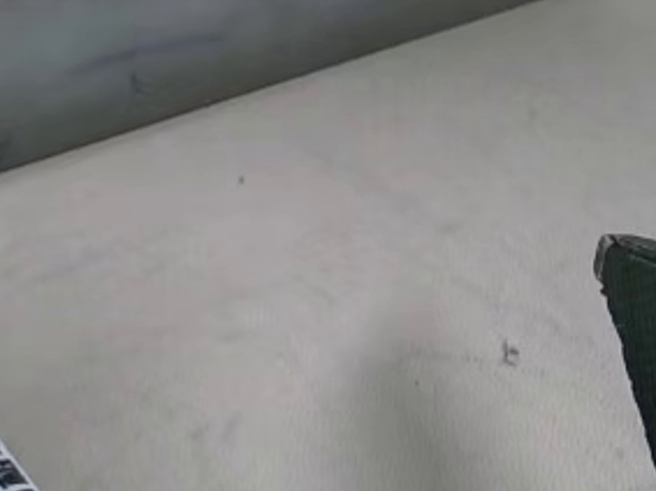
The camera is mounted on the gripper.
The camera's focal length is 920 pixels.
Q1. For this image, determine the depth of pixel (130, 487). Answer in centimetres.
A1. Close to 12.7 centimetres.

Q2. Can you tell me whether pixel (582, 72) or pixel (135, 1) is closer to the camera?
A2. Pixel (135, 1), I think.

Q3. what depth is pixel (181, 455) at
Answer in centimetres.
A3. The depth is 13.1 centimetres.

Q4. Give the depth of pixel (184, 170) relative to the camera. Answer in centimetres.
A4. 16.6 centimetres, roughly.

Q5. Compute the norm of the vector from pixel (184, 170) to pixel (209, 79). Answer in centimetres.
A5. About 1.8 centimetres apart.

